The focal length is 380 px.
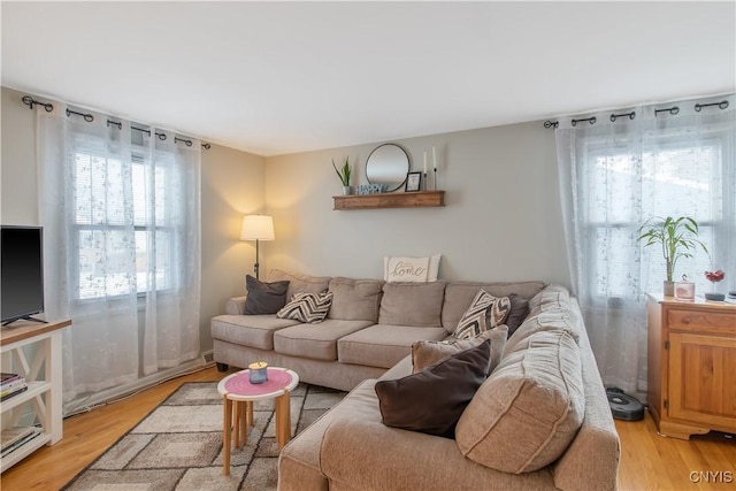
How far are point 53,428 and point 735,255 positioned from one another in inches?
182

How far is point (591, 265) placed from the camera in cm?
307

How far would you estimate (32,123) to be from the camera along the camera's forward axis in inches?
103

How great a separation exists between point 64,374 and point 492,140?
3847 millimetres

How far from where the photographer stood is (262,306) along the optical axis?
12.2 feet

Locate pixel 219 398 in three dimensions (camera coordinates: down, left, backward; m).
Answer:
(1.21, 1.18, -3.02)

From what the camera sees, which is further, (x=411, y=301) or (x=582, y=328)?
(x=411, y=301)

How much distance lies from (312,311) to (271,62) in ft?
7.11

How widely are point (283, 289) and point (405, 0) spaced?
294cm

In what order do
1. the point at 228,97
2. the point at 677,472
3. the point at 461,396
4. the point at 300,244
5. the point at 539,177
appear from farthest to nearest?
1. the point at 300,244
2. the point at 539,177
3. the point at 228,97
4. the point at 677,472
5. the point at 461,396

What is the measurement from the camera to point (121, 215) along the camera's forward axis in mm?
3090

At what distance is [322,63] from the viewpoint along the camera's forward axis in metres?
2.17

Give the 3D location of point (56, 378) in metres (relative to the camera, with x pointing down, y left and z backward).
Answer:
(0.84, 1.95, -2.39)

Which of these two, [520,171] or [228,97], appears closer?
[228,97]

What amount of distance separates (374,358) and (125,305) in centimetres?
209

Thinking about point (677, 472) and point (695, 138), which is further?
point (695, 138)

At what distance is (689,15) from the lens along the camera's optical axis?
1.71 metres

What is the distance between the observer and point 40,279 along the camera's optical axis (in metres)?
2.38

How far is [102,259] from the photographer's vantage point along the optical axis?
2.96m

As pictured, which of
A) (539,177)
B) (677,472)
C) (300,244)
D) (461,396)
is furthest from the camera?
(300,244)

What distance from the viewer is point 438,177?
367cm

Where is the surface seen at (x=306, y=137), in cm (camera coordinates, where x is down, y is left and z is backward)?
(-107, 61, -378)

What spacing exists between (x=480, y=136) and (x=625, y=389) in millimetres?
2379
